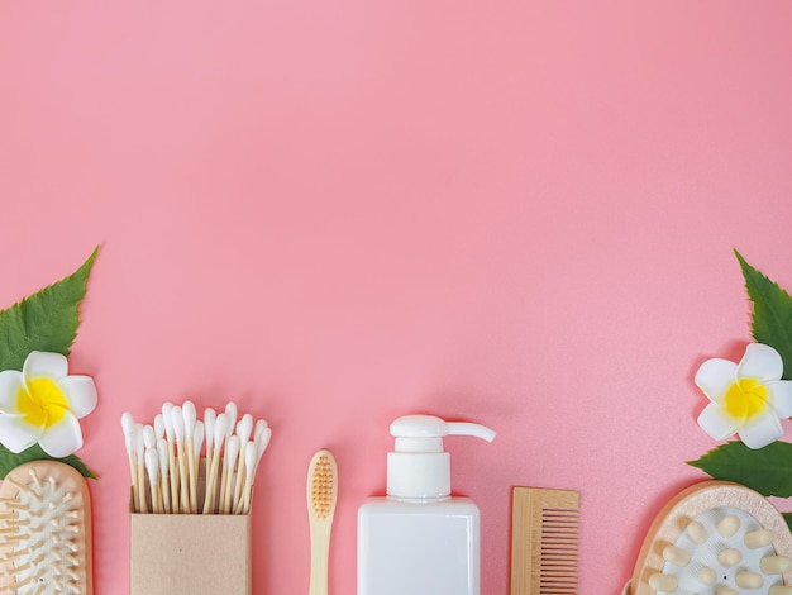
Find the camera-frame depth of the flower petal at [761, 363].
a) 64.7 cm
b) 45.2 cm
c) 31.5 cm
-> a
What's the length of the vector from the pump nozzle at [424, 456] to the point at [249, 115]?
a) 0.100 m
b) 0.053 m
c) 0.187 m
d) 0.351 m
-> c
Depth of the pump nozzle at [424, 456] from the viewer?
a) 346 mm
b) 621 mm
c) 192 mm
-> b
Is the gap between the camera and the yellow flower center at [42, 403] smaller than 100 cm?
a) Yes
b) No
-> a
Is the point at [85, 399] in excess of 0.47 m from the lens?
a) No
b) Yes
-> b
